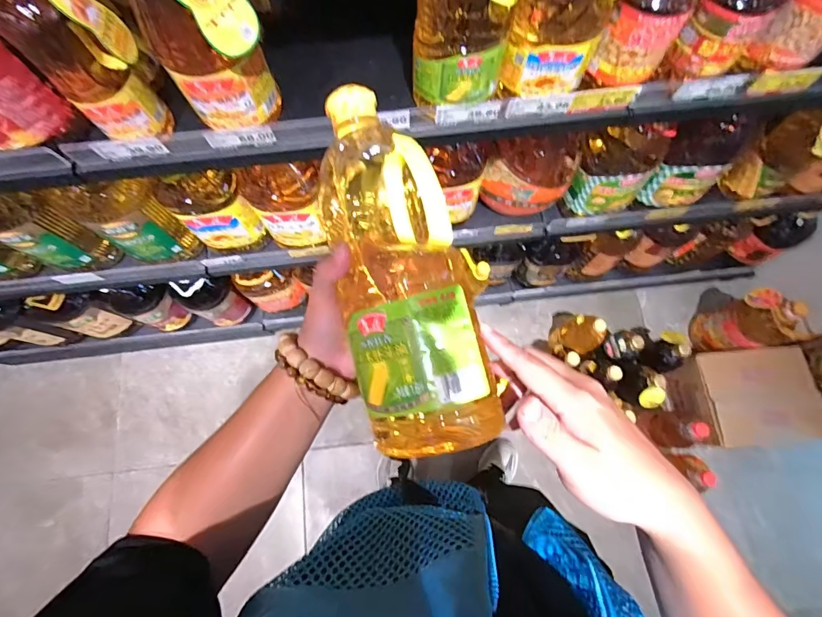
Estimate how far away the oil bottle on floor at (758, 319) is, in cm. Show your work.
Edges: (687, 333), (813, 333)
True size: about 39.3 cm
Apparent size = 813 - 687 = 126 px
Focal length: about 420 px
Depth = focal length * true size / apparent size = 420 * 39.3 / 126 = 131.0 cm
